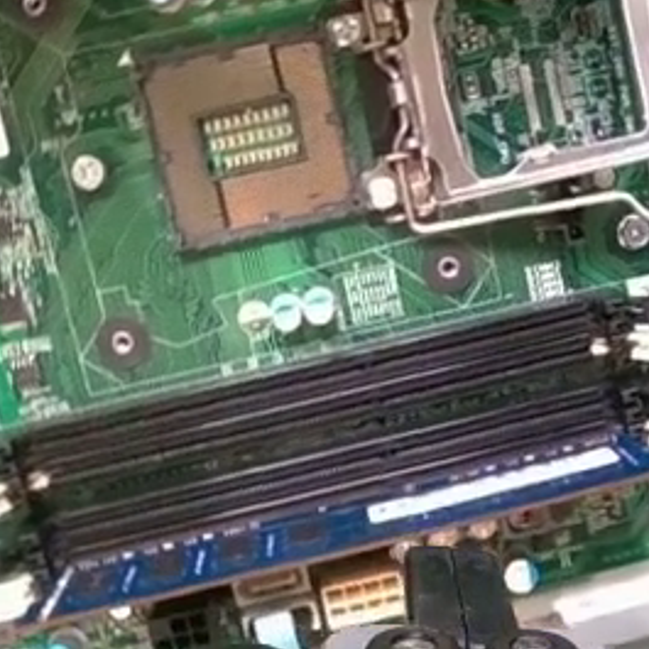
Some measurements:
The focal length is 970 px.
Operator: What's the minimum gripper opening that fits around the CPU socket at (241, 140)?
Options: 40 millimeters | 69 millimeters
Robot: 40 millimeters
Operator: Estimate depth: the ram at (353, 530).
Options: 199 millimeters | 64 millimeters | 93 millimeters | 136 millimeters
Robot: 199 millimeters
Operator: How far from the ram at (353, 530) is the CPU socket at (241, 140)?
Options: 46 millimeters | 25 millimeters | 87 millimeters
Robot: 87 millimeters
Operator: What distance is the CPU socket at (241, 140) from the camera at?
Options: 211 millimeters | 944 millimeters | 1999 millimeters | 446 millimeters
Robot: 211 millimeters
